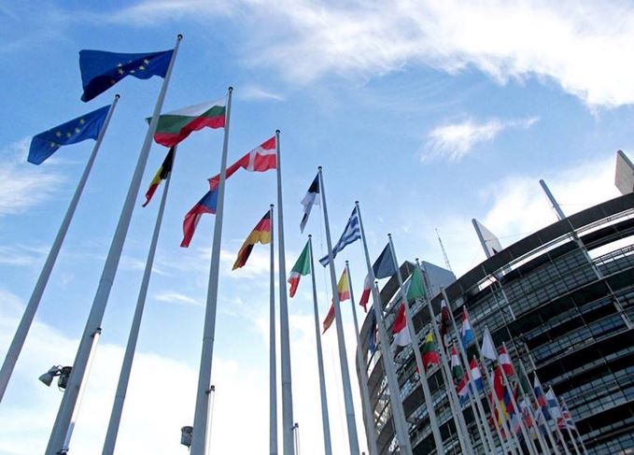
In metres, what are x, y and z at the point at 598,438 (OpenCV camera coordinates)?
(23.48, 17.57, 43.09)

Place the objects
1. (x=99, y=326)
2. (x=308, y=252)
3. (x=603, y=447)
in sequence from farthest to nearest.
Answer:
(x=603, y=447) → (x=308, y=252) → (x=99, y=326)

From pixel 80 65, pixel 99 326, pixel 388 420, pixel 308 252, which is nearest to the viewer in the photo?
pixel 99 326

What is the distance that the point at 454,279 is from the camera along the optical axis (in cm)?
6400

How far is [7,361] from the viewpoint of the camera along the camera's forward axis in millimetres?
11359

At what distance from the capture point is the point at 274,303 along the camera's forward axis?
685 inches

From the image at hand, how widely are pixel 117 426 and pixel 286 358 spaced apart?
545 cm

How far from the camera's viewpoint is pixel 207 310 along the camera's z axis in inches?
486

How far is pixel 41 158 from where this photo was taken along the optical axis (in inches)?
615

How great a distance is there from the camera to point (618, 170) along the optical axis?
57.6 metres

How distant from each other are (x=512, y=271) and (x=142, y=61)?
1822 inches

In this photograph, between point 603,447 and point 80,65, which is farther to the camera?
point 603,447

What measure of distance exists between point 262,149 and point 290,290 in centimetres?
577

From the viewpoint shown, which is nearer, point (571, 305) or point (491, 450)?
point (491, 450)

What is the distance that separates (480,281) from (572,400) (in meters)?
14.1

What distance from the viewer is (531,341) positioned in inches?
1923

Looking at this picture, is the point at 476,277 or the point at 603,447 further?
the point at 476,277

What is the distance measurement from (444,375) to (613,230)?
3420 cm

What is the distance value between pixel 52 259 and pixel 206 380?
216 inches

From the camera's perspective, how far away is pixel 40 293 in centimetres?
1256

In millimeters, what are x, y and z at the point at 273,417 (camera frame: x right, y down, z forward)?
(-1291, 5575, 15219)

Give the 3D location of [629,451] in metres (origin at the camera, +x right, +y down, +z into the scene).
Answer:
(25.05, 17.95, 41.44)

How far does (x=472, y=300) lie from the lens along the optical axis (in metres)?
55.1
